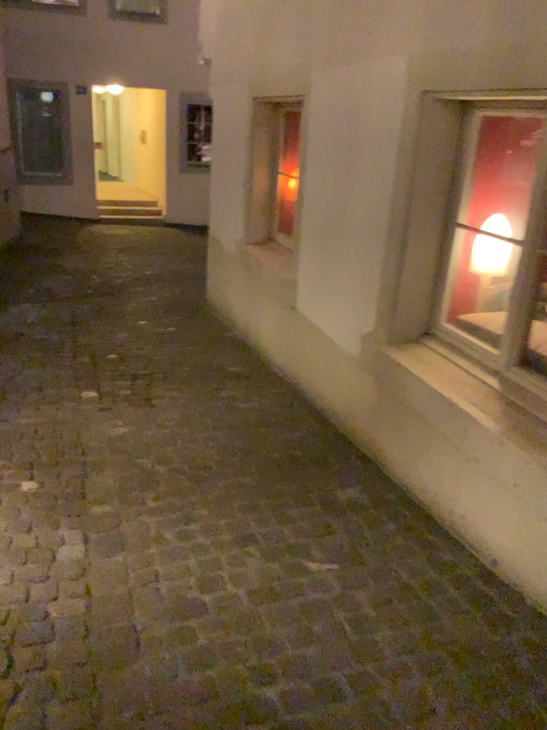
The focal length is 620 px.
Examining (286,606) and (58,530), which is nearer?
(286,606)

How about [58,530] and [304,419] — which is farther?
[304,419]

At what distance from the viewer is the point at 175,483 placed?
2688 mm

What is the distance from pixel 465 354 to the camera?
2565 mm

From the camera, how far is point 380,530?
91.9 inches

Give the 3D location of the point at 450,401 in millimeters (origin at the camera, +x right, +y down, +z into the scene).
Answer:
(644, 133, 2269)

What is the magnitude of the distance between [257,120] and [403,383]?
9.39 feet

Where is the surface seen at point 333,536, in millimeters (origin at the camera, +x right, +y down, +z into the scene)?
(219, 627, 2292)

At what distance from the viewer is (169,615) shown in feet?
6.18

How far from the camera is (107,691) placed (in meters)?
1.61

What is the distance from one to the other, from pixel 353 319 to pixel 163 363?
172cm

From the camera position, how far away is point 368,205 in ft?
9.43

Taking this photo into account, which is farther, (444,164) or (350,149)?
(350,149)

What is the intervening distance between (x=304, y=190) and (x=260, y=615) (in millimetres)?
2504

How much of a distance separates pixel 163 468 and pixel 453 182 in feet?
5.77

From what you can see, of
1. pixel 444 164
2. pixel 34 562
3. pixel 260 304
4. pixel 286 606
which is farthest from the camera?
pixel 260 304

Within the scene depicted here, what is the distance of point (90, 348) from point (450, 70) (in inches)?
128

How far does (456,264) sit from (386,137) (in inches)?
24.5

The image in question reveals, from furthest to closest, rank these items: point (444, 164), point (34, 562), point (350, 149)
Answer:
1. point (350, 149)
2. point (444, 164)
3. point (34, 562)

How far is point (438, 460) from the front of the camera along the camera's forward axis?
2.38 metres

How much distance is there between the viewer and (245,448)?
9.94 ft

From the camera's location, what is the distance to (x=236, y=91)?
4.69 meters

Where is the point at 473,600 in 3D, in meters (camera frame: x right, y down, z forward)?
(0.62, 0.73, 1.95)
